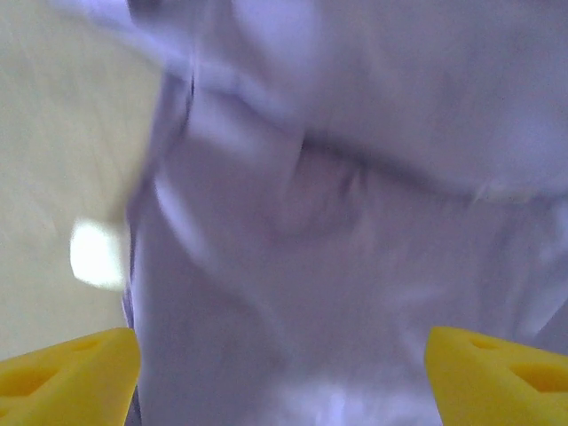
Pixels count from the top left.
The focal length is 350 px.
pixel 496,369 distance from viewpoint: 0.067 m
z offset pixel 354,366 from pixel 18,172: 0.055 m
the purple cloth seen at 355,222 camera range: 0.240 m
